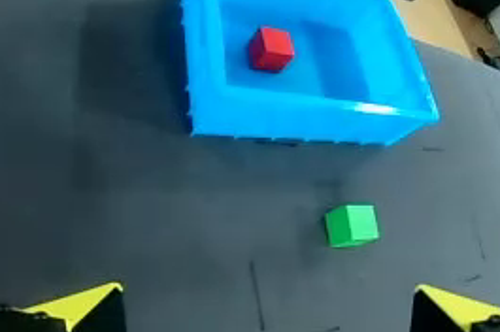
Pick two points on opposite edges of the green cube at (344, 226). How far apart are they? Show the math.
Actual size ≈ 4.2 cm
Edges: (326, 230), (376, 220)
Apparent size = sqrt((376 - 326)^2 + (230 - 220)^2) = 51 px
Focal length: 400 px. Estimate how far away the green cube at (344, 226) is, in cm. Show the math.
Depth = focal length * actual size / apparent size = 400 * 4.2 / 51 = 32.9 cm
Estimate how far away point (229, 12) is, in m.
0.373
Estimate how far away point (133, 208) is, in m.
0.259
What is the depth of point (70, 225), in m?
0.234
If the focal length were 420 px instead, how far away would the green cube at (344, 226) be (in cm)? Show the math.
Depth = focal length * actual size / apparent size = 420 * 4.2 / 51 = 34.6 cm
